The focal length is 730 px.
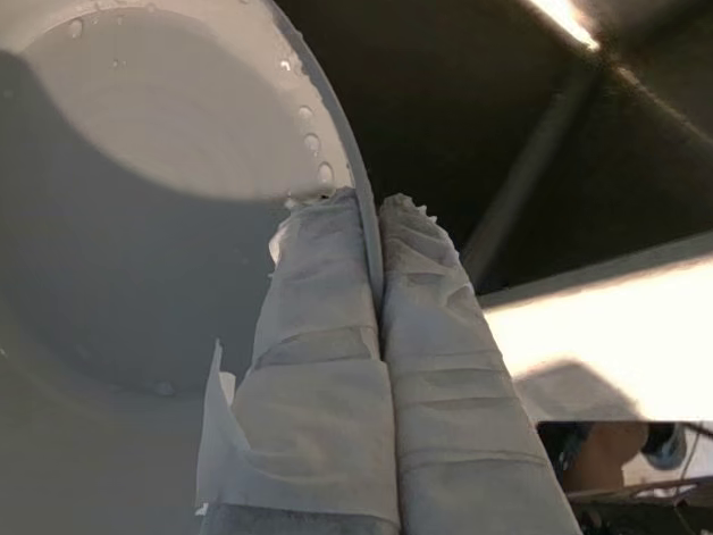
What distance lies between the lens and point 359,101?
0.493 metres

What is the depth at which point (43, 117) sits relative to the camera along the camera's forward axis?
0.157 metres

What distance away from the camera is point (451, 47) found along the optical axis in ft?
1.669

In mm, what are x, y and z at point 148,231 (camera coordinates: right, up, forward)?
(-47, 8, 163)

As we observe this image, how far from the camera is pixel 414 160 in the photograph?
19.56 inches

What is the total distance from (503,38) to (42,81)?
414 millimetres

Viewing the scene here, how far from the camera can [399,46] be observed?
504mm

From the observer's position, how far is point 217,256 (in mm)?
163

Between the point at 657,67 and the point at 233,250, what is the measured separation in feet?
1.271

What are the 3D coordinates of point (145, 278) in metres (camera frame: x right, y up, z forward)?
(-0.049, -0.003, 0.166)

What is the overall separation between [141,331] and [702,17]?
400 millimetres

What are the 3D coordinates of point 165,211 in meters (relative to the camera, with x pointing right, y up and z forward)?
(-0.043, 0.012, 0.161)

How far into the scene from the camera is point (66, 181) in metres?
0.161

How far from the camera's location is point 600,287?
0.304m

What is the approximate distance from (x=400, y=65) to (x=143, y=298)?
1.226 feet

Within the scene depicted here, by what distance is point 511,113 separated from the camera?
508 mm
